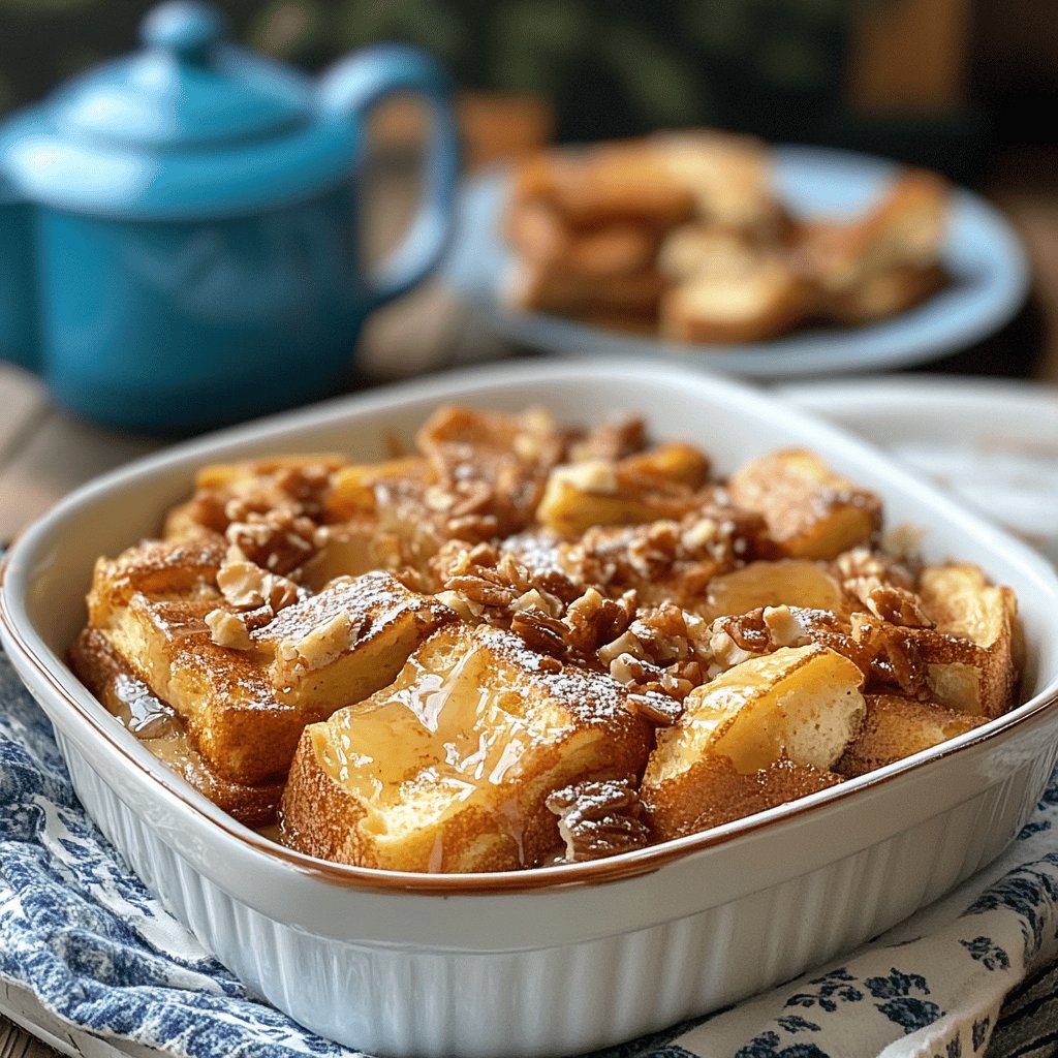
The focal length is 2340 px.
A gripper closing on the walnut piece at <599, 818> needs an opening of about 19 mm.
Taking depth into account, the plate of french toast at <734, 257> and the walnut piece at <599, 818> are 444 mm apart.
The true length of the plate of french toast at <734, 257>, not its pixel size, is 213 mm.
